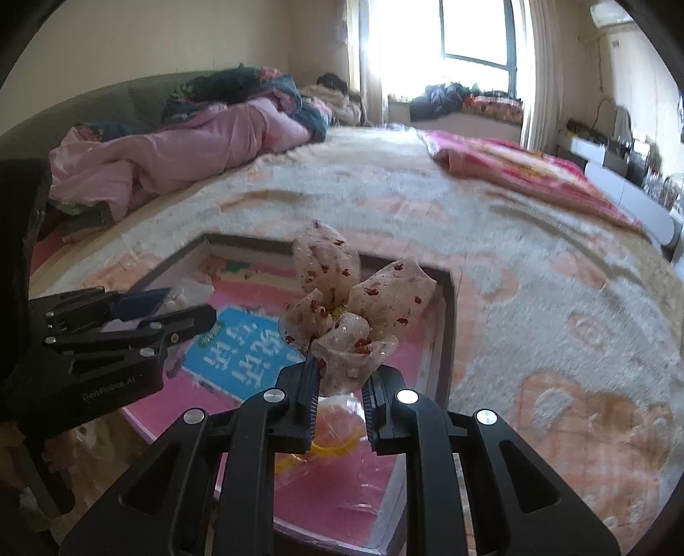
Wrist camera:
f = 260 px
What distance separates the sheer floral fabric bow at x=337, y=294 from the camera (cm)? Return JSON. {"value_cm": 13.3}
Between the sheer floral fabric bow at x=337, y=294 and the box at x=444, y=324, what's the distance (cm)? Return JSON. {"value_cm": 10.5}
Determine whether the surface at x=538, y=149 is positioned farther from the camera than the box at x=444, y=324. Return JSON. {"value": true}
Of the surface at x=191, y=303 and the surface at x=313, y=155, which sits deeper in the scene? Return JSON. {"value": "surface at x=313, y=155"}
